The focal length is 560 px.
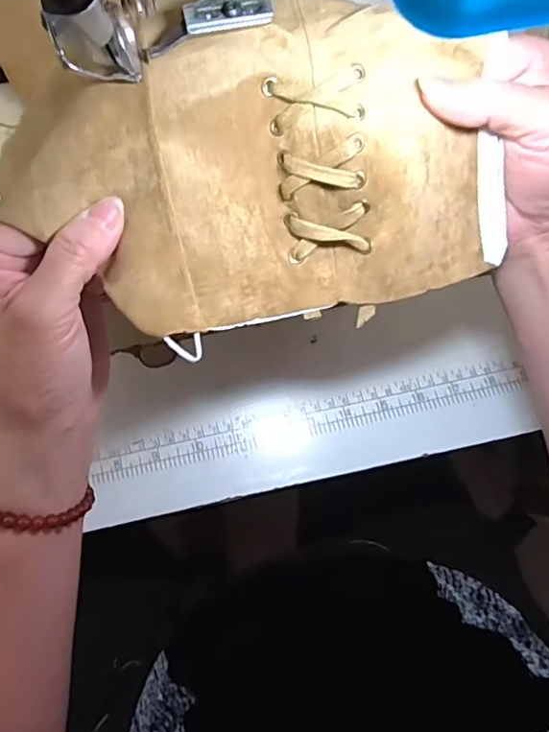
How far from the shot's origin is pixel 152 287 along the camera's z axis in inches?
8.53

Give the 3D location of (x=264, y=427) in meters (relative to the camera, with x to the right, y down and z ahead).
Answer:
(-0.008, 0.040, 0.384)

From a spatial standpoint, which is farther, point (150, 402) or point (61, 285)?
point (150, 402)

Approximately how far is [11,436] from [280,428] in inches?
7.67

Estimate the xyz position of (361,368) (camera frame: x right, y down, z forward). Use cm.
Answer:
(6.0, 0.1, 40.9)

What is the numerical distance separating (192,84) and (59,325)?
115mm

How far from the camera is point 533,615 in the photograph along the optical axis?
536 mm

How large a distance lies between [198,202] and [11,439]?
127 millimetres

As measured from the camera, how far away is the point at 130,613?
0.46m

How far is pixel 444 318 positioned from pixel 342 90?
0.738 feet

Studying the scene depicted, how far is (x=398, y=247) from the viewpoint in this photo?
0.822 feet

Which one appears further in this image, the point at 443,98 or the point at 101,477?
the point at 101,477

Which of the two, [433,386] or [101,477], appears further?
[433,386]

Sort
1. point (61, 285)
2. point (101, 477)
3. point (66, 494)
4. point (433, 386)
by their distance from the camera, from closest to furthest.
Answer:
point (61, 285) < point (66, 494) < point (101, 477) < point (433, 386)

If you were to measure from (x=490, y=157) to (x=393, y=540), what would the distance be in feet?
1.33

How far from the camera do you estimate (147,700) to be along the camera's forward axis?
1.320 ft

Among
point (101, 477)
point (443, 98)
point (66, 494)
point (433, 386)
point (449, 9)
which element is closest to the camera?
point (449, 9)

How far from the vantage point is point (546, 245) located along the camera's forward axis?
276 millimetres

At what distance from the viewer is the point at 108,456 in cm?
36.9

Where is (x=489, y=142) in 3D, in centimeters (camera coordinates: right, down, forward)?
(9.3, -9.8, 25.0)

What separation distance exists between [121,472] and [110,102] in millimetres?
233

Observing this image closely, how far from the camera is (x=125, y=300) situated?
214 mm

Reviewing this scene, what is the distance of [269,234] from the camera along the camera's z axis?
0.26 meters
